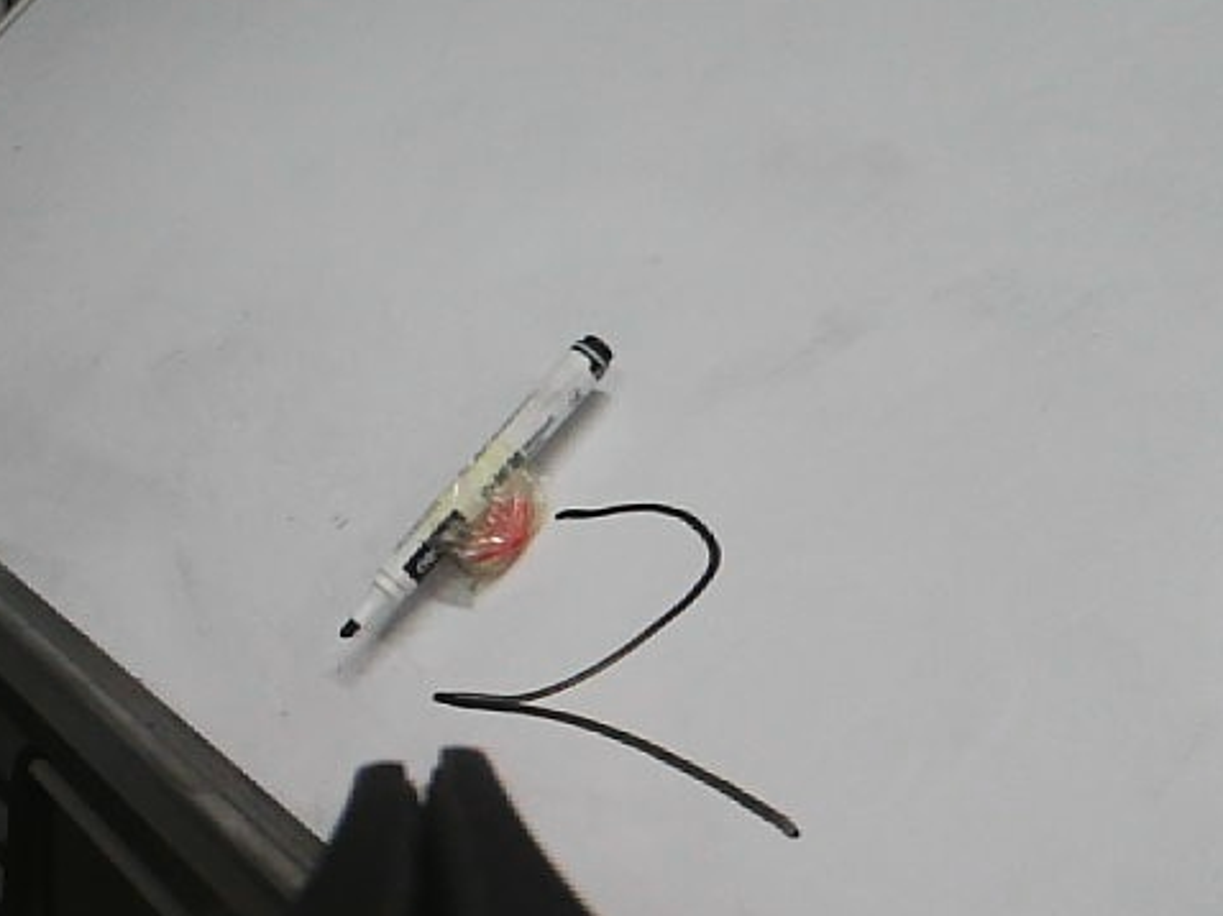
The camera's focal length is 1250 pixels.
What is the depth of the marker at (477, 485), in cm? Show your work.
Actual size ≈ 13.9 cm
Endpoints: (344, 635), (605, 343)
Apparent size = √((605 − 344)² + (635 − 343)²) = 392 px
Depth = focal length × actual size ÷ apparent size = 1250 × 13.9 ÷ 392 = 44.3 cm
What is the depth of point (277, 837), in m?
0.42
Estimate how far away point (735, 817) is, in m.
0.35
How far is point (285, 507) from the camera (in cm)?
50.7
